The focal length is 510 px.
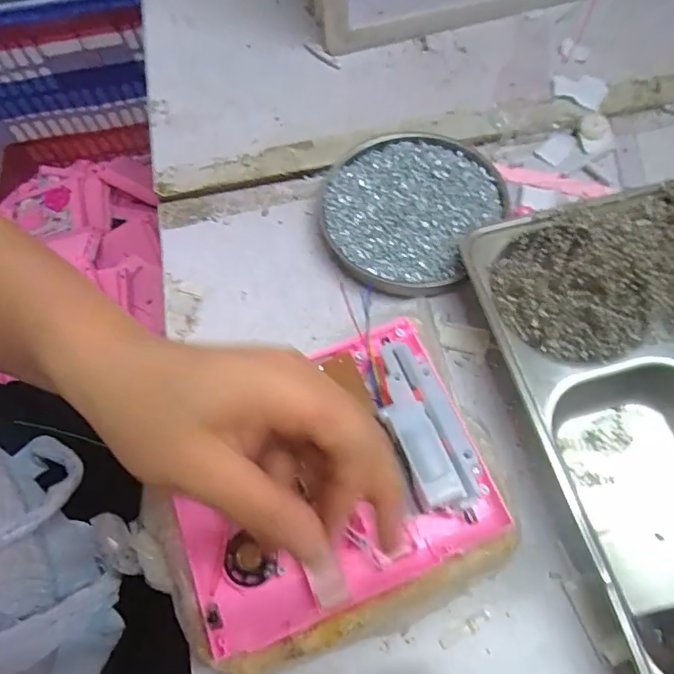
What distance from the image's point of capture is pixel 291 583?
0.860 ft

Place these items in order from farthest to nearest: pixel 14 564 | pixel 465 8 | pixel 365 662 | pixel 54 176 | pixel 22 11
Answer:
pixel 54 176 > pixel 22 11 > pixel 465 8 > pixel 365 662 > pixel 14 564

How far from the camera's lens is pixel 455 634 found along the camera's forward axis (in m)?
0.279

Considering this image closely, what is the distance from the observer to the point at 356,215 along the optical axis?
0.375m

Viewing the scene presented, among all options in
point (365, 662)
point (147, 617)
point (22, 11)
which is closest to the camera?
point (365, 662)

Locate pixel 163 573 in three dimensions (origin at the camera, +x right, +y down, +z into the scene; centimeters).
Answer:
(-9.3, 12.7, 27.1)

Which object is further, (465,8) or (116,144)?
(116,144)

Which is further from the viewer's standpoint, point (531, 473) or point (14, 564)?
point (531, 473)

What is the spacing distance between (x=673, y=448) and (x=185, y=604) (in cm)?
29.3

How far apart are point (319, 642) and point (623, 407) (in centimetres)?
22.4

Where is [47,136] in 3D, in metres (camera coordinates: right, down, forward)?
(-0.676, -0.468, 1.182)

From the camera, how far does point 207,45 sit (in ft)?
1.552

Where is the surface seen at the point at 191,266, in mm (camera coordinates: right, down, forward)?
(-111, -54, 385)

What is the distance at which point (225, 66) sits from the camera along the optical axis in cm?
47.8

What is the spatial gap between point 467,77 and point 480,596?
41.9 cm

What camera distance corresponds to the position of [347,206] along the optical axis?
376mm

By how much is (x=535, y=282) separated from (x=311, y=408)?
0.658 ft

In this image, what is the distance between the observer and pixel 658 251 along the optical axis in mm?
308

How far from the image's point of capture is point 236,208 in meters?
0.407

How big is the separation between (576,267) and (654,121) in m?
0.210

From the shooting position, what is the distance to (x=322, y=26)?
0.483m

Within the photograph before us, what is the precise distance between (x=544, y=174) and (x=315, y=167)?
185mm

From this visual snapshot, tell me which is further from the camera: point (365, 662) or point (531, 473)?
point (531, 473)
